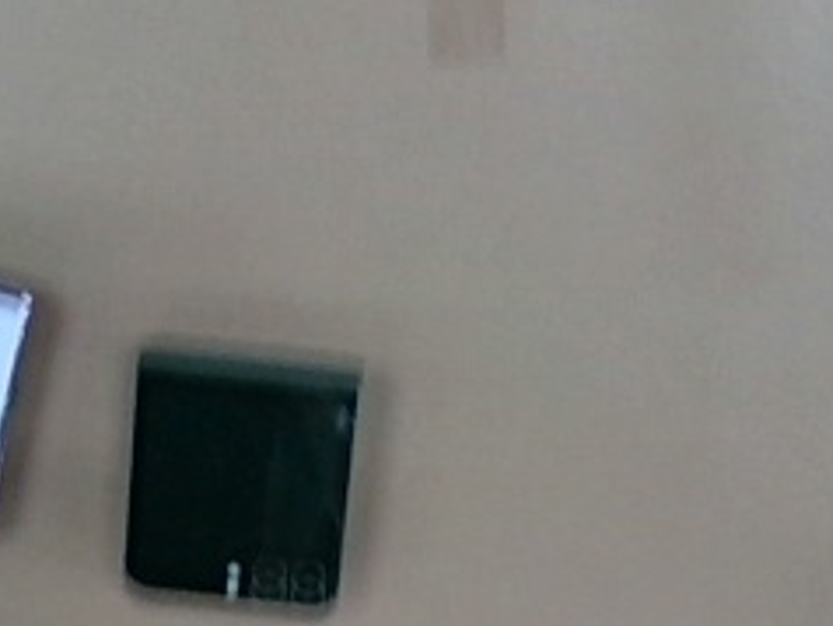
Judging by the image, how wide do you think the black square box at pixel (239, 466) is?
71 millimeters.
